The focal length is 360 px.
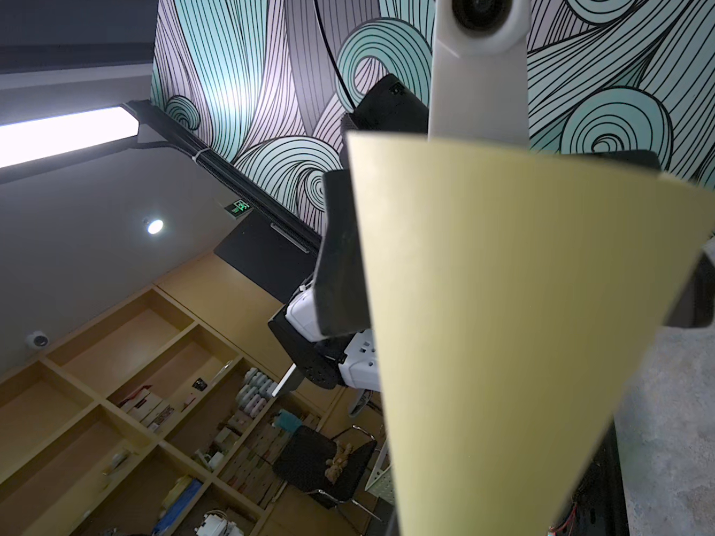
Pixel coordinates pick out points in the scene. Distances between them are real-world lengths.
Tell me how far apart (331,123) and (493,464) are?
70.9 centimetres

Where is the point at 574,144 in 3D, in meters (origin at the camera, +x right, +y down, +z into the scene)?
(0.338, -0.180, 0.511)

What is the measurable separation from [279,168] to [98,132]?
12.62 inches

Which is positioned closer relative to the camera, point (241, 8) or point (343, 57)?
point (343, 57)

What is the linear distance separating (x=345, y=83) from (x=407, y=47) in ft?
0.423

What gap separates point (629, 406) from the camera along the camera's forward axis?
1.276ft

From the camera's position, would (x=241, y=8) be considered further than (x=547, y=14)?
Yes

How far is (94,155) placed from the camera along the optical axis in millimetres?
780

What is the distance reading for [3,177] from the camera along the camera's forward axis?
0.687 metres

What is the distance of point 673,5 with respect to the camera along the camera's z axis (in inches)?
15.26

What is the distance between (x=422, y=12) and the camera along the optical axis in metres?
0.537

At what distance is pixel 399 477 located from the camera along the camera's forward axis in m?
0.070

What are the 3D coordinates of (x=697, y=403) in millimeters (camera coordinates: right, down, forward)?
(351, 132, 312)

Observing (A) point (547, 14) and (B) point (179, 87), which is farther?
(B) point (179, 87)

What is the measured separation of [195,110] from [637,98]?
829mm

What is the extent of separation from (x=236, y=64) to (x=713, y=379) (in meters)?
0.864

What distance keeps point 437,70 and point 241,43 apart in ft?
2.419

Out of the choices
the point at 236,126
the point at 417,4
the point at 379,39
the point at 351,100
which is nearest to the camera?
the point at 417,4

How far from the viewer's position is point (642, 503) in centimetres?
30.7

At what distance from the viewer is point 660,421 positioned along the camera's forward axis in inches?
13.35

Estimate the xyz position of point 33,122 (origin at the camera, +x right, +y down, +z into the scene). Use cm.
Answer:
(-53.6, -22.9, 73.2)

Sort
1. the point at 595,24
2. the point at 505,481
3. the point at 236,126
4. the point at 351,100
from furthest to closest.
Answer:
1. the point at 236,126
2. the point at 351,100
3. the point at 595,24
4. the point at 505,481

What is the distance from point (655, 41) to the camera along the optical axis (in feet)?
1.348
